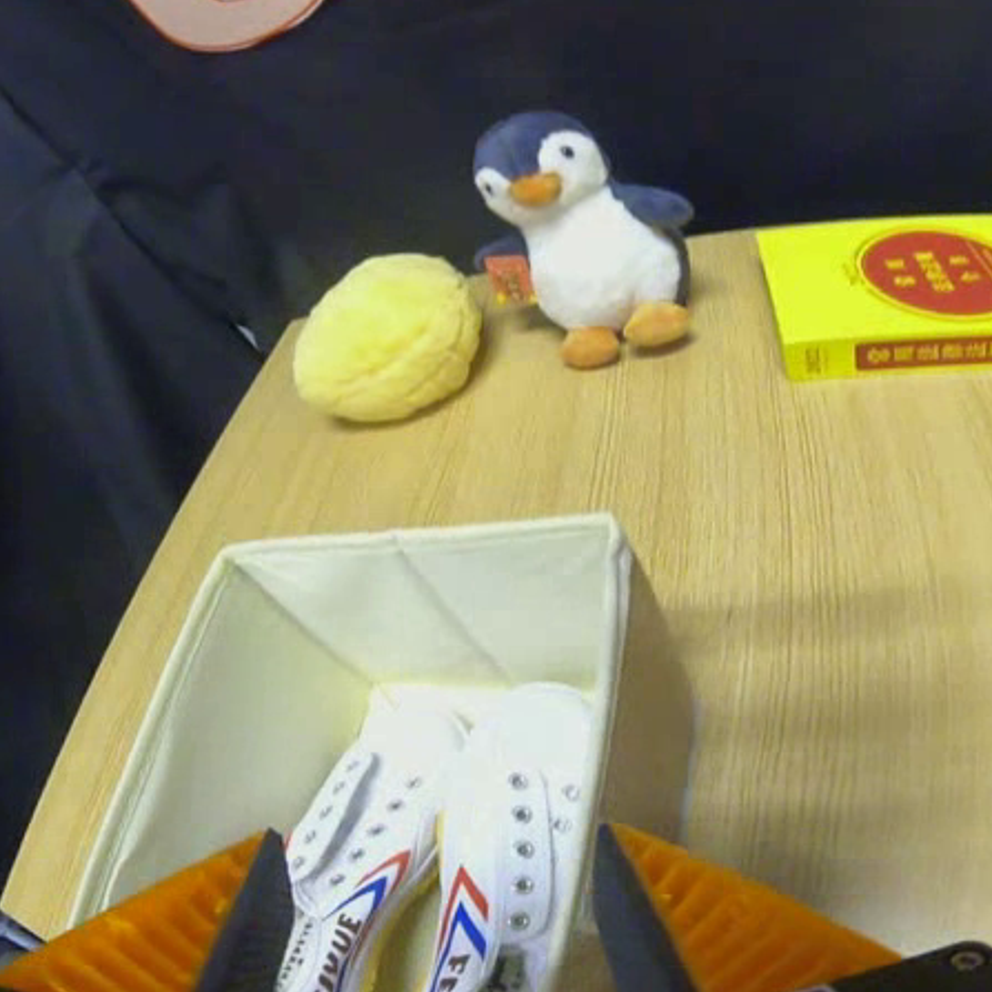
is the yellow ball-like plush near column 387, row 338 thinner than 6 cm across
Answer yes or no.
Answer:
No.
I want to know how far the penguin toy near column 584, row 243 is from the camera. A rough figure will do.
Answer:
50 cm.
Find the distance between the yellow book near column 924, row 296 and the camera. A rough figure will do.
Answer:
40 cm.
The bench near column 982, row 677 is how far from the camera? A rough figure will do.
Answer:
28 cm.
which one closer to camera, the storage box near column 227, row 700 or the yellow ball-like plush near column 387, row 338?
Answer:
The storage box.
